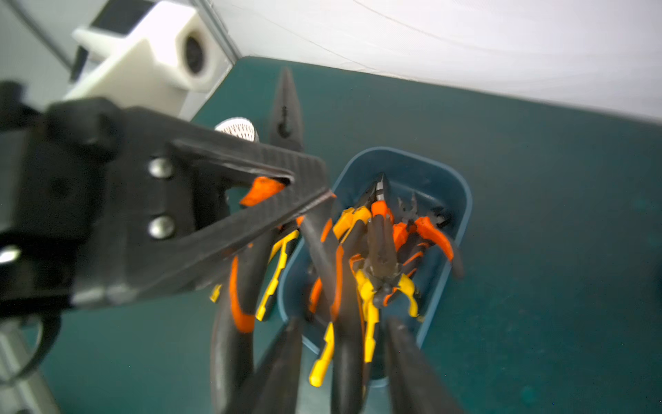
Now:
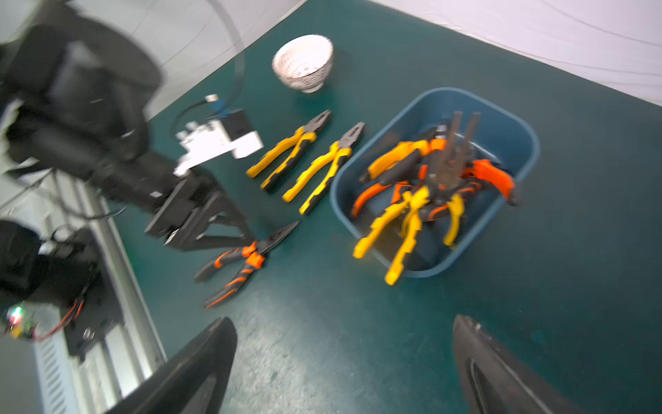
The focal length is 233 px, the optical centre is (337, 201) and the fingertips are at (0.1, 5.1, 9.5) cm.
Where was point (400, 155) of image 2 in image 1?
[346, 226]
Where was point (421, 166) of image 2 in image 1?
[368, 237]
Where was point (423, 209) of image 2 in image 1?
[375, 298]
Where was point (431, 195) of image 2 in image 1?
[376, 287]
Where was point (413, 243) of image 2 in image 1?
[373, 344]
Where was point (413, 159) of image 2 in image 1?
[358, 230]
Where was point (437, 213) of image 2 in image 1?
[390, 298]
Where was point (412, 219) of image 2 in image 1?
[369, 308]
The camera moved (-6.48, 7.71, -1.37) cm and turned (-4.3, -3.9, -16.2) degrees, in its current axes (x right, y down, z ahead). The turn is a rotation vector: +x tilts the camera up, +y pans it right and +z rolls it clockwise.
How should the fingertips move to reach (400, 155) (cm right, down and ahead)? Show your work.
Match in image 1: (346, 226)
Lens distortion: small, but non-square pixels can throw off triangulation
Depth: about 32.1 cm
Right of the camera: about 8.7 cm
Down from the camera: about -5.9 cm
Offset = (right, down, depth) - fingertips = (8.7, -5.9, 32.1) - (0.1, 5.1, 9.5) = (8.6, -11.0, 22.6) cm
If I closed now, would that point be between the fingertips? no
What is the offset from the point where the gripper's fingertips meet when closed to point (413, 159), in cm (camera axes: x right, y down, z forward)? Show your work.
Match in image 1: (358, 230)
Lens distortion: small
With the camera's turn undone = (358, 230) rotated by (4.3, 3.9, 16.2) degrees = (367, 220)
Parallax in y = 220 - 159 = 61 px
Pixels from centre = 220 - 201 = 19 px
Depth = (focal length * move down - pixels from centre * move ahead) / parallax = (233 * 7.71 - 19 * (-1.37)) / 61 = (1796.43 - (-26.03)) / 61 = 1822.46 / 61 = 29.9 cm
Right of the camera: about 9.7 cm
Down from the camera: about -5.1 cm
Offset = (right, down, depth) - fingertips = (9.7, -5.1, 29.9) - (0.1, 5.1, 9.5) = (9.6, -10.2, 20.4) cm
If I closed now, would that point be between the fingertips? no
